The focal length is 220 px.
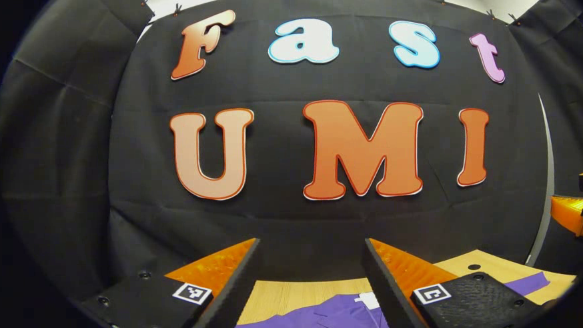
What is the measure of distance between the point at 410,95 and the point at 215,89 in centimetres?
67.8

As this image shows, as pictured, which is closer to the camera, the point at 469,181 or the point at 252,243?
the point at 252,243

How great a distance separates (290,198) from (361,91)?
1.432 ft

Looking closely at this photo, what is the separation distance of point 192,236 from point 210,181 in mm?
266

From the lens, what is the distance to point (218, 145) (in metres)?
0.677

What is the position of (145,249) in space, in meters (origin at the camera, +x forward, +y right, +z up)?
(0.698, -0.641, -0.436)

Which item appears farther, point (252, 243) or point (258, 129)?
point (258, 129)

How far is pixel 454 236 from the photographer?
25.32 inches

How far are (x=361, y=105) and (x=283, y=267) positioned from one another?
677mm

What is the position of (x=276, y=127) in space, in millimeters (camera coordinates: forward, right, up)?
(638, -47, 124)

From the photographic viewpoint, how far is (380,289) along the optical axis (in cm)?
9.9

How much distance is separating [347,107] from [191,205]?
647 millimetres

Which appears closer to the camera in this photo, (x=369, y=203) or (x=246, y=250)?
(x=246, y=250)

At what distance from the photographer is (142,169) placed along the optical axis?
69.9 centimetres

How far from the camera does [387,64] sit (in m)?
0.598

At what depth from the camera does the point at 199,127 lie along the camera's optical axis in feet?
2.248

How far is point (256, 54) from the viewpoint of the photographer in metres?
0.680

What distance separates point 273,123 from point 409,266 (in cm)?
59.1

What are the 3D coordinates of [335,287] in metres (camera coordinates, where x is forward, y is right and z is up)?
(0.663, 0.150, -0.531)

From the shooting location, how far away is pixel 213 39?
0.719 m

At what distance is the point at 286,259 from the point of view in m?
0.674
